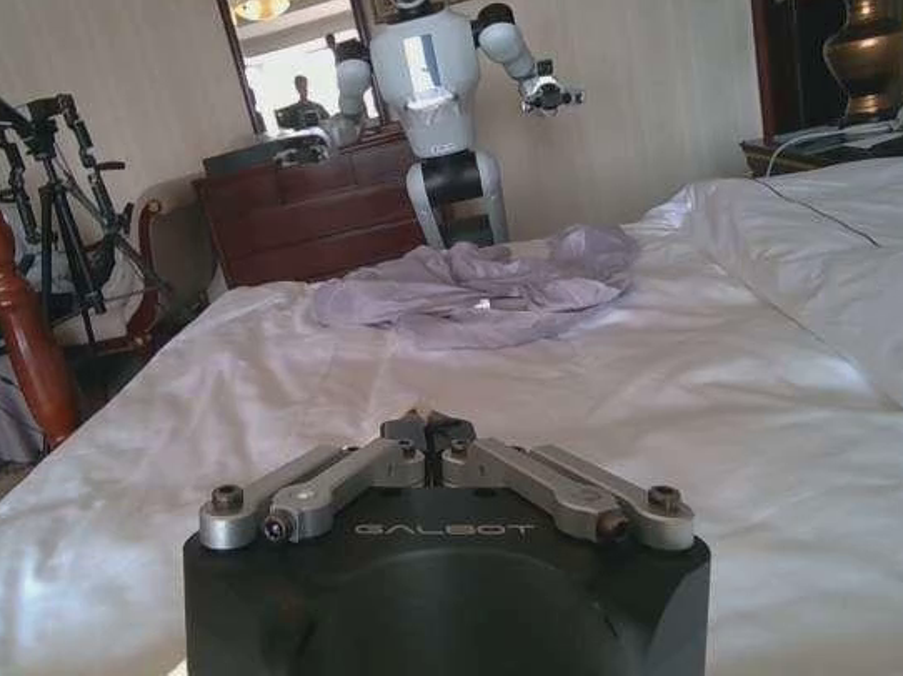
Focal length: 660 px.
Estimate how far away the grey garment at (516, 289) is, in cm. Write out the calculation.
Real size ≈ 57.4 cm
Opposite edges: (316, 316), (626, 275)
Size in pixels = √((626 - 316)² + (316 - 275)²) = 313 px
Depth = focal length · real size / size in pixels = 660 · 57.4 / 313 = 121.0 cm
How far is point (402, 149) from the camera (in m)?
2.992
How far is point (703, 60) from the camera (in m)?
3.170
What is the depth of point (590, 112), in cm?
330.8
